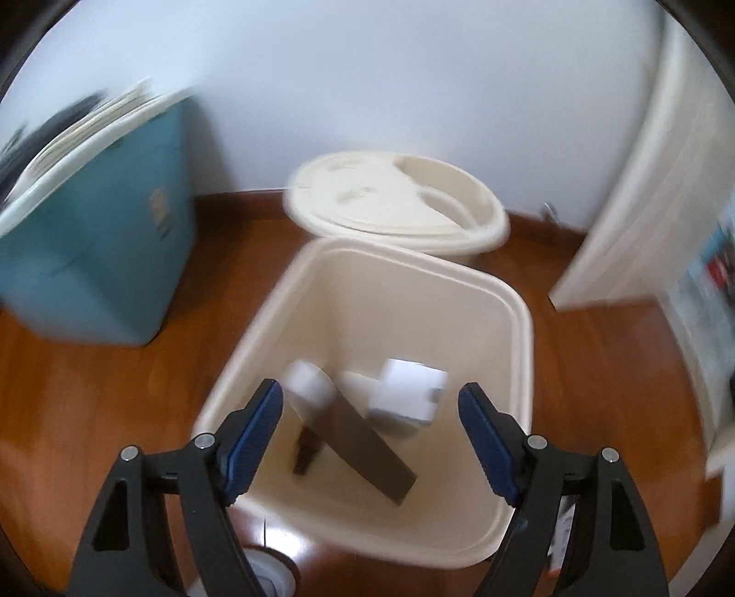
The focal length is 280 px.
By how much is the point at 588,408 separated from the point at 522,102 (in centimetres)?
69.4

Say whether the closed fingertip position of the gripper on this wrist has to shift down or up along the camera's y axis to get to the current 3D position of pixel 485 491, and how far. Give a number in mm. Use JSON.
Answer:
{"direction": "down", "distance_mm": 105}

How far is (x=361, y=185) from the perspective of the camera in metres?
0.451

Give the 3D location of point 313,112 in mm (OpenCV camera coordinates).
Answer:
(-110, -412, 478)

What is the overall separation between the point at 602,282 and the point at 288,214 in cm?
84.5

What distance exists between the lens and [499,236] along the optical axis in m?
0.411

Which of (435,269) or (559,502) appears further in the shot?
(435,269)

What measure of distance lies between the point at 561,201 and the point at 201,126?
0.973 meters

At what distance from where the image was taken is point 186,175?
1.560 feet

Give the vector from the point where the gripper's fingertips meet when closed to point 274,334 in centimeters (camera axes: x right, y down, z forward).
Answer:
(-7.0, -1.6, 7.8)

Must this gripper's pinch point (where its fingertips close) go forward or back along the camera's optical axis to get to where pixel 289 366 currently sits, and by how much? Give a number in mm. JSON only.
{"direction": "forward", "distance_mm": 112}

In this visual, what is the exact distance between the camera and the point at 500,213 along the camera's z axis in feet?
1.465

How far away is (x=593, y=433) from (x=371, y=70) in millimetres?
869

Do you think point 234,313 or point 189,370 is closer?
point 189,370

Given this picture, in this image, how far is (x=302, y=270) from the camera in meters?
0.240

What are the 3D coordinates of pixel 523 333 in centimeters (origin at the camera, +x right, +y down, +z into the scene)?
(13.9, 2.1, 22.1)

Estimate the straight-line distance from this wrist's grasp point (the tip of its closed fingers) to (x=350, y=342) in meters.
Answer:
0.259

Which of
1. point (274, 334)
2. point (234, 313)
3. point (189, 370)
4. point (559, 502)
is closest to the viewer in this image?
point (559, 502)

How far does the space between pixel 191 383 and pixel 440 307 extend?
16.49 inches

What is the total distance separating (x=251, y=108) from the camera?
44.9cm

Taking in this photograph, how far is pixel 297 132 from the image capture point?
51.3cm

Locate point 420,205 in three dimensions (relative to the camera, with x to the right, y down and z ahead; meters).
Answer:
(0.086, -0.165, 0.423)

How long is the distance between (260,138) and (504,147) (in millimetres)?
569

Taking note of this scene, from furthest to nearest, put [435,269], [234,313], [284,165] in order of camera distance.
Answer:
1. [284,165]
2. [234,313]
3. [435,269]

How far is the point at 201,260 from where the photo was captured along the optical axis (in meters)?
0.579

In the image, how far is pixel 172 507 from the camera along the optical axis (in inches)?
10.89
